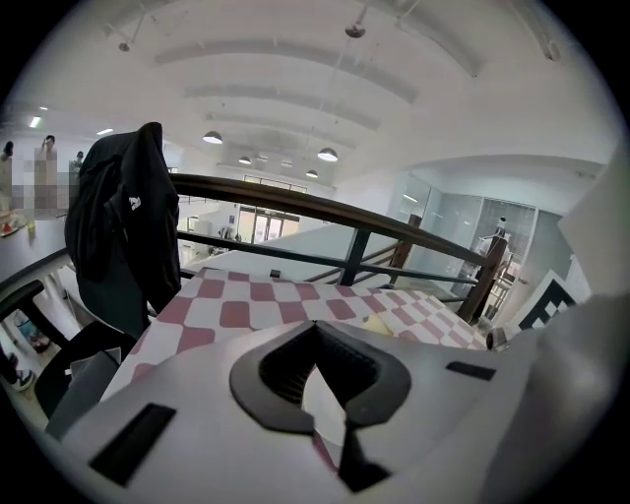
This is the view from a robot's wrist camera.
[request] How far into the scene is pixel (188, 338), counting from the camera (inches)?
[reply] ~7.7 in.
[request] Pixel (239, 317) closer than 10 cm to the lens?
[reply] No.
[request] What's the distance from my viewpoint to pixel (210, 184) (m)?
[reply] ~0.416 m.
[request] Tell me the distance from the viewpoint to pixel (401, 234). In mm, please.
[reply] ~590 mm.
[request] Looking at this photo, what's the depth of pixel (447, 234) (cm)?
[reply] ~292.4 cm.
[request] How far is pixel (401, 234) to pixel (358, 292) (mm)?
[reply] ~321 mm.
